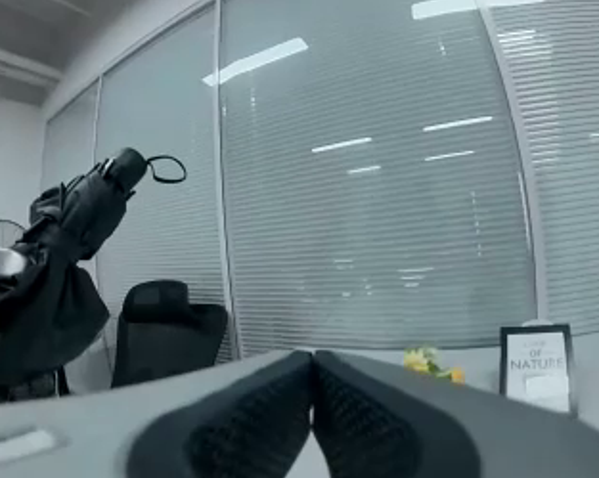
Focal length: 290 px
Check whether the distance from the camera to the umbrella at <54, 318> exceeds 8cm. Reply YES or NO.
YES

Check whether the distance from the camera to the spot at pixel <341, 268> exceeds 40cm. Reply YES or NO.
YES

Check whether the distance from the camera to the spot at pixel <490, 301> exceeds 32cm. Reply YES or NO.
YES

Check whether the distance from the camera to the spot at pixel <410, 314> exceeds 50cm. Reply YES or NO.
YES

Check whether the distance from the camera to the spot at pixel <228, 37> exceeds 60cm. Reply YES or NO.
YES

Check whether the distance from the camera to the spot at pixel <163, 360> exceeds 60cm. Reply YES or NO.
YES

